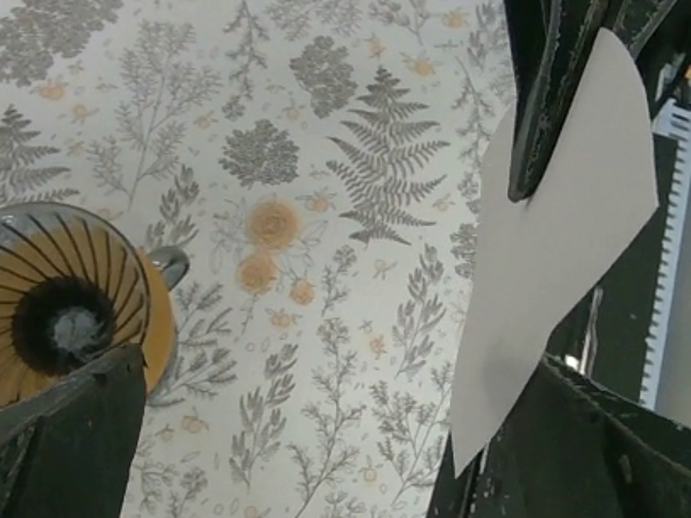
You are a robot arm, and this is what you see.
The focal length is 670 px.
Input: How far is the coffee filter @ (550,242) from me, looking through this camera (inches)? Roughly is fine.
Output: 6 in
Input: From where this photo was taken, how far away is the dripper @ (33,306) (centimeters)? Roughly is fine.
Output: 38 cm
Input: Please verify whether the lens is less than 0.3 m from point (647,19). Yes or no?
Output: Yes
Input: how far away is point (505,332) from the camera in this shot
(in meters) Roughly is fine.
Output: 0.15 m
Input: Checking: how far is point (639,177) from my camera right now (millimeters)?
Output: 111 mm
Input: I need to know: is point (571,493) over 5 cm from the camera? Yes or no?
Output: Yes
